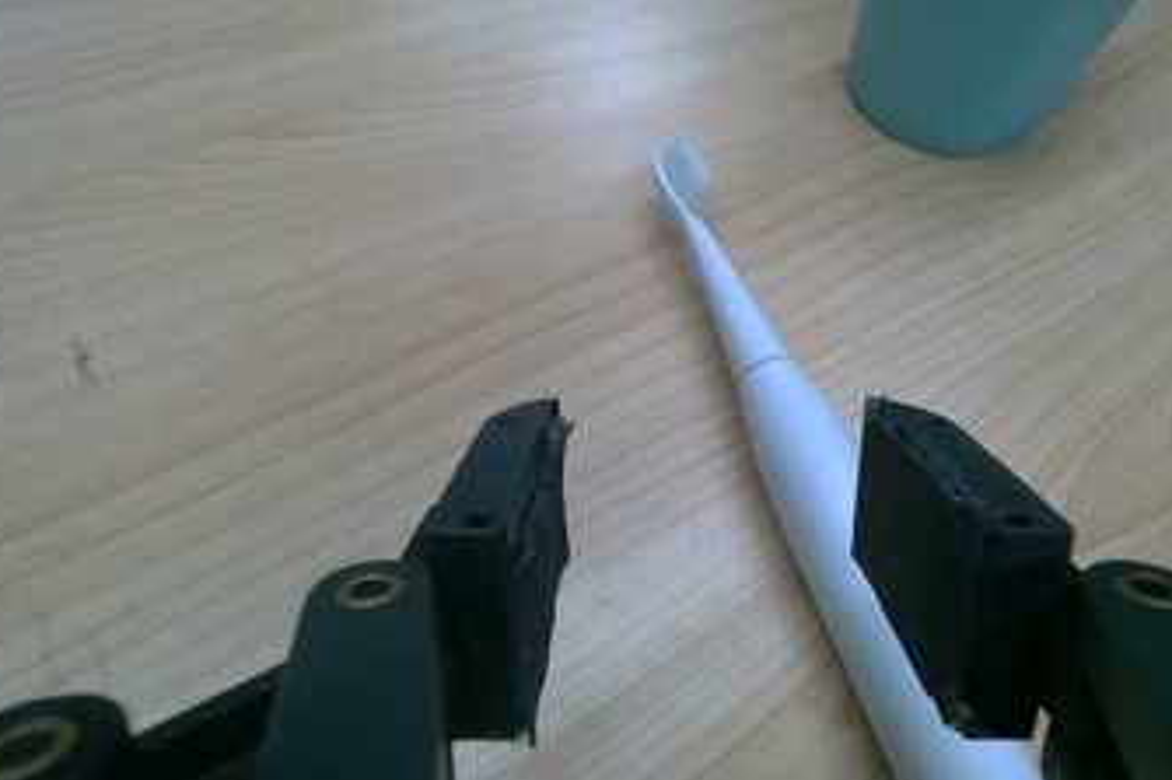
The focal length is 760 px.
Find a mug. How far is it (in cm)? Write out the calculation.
Pixel: (963, 68)
Opposite edges: (848, 76), (1079, 76)
Apparent size = 1079 − 848 = 231 px
Actual size ≈ 7.2 cm
Depth = focal length × actual size / apparent size = 760 × 7.2 / 231 = 23.7 cm
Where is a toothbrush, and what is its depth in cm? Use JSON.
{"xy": [750, 348], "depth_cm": 19.3}
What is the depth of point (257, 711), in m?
0.07
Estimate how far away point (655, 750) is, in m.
0.16
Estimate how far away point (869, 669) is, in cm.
15.2
